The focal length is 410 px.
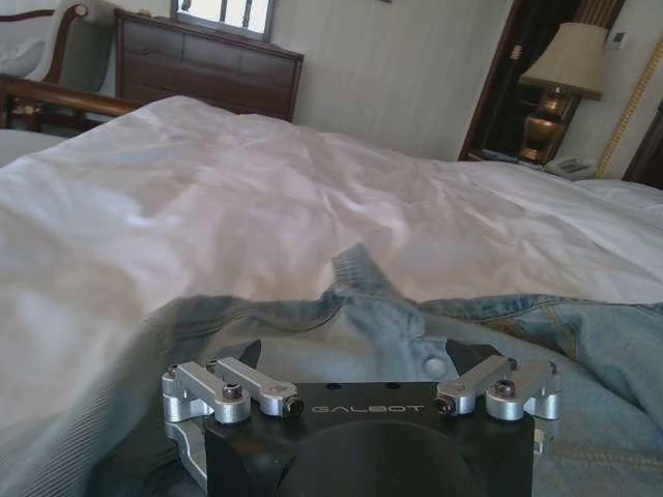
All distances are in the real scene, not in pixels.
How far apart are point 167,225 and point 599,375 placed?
18.55 inches

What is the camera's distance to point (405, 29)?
315.8cm

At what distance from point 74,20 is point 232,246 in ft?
8.259

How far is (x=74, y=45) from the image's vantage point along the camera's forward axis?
2.315 m

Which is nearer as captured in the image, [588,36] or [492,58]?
[588,36]

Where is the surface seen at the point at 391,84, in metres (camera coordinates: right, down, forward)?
(0.473, -1.375, 3.318)

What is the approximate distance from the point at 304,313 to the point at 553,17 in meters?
3.735

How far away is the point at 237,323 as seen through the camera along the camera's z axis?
31.5 centimetres

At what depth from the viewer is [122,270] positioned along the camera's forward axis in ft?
1.249

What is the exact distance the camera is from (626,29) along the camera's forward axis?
7.032 feet

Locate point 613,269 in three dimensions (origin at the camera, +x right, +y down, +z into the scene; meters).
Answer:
(0.480, 0.028, 0.692)

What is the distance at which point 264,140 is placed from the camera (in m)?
1.043

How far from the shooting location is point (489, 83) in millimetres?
3316

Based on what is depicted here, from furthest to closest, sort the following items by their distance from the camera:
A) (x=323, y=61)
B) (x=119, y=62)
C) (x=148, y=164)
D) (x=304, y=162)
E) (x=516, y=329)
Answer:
(x=323, y=61) > (x=119, y=62) > (x=304, y=162) > (x=148, y=164) > (x=516, y=329)

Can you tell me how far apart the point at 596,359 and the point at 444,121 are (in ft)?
11.325

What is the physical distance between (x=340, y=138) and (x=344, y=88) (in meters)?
2.133

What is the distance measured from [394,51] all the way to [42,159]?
3.167 metres

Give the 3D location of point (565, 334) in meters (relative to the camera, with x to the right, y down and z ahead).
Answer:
(0.232, 0.082, 0.406)

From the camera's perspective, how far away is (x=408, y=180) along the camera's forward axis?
1085 mm

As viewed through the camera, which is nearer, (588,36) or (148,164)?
(148,164)

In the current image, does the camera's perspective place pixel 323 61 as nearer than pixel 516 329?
No

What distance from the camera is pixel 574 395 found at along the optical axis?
1.107ft

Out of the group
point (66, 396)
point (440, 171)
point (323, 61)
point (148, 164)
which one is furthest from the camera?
point (323, 61)
